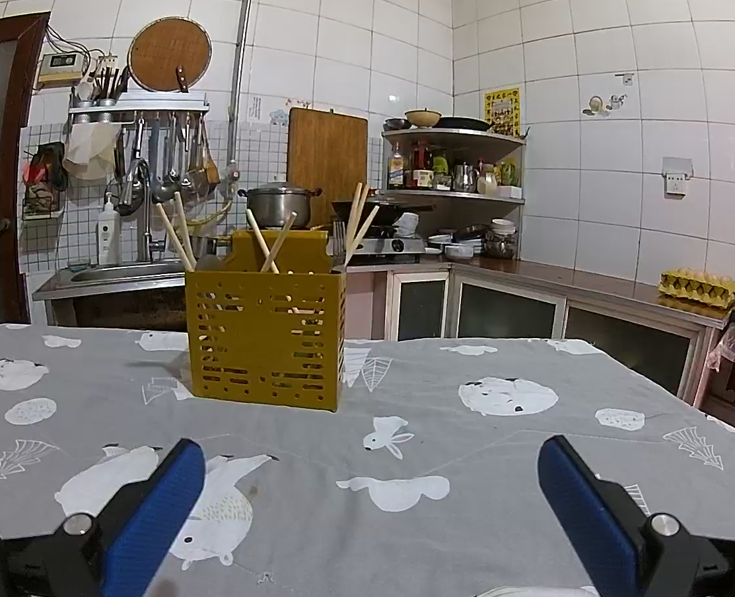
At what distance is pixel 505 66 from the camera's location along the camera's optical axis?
6.422 feet

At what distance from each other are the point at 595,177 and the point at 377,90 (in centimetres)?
120.8

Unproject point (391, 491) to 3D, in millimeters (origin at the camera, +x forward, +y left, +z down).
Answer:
(258, -16, 133)

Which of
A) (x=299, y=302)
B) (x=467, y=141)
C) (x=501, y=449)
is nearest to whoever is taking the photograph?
(x=501, y=449)

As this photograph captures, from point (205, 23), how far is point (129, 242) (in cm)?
104.5

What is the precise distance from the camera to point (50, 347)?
45.7 cm

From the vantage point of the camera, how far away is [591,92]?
156.9 cm

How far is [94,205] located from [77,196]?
0.087 meters

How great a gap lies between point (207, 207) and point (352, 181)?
73.7cm

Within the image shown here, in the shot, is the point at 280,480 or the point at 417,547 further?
the point at 280,480

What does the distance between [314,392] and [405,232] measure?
1605 millimetres

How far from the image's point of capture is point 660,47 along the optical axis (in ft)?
3.965

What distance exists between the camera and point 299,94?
5.802ft

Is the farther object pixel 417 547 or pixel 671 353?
pixel 671 353

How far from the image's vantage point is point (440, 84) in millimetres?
2244

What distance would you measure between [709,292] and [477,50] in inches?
74.50

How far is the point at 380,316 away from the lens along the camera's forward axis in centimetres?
156.9

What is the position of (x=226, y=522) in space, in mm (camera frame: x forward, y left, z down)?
(213, 88, 137)

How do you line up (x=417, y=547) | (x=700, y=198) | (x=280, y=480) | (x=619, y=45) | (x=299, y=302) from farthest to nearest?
1. (x=619, y=45)
2. (x=700, y=198)
3. (x=299, y=302)
4. (x=280, y=480)
5. (x=417, y=547)

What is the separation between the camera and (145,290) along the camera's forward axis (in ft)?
3.607

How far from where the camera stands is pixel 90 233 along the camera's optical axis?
4.476 ft

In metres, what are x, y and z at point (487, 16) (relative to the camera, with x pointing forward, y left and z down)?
(1.980, -0.722, -1.736)
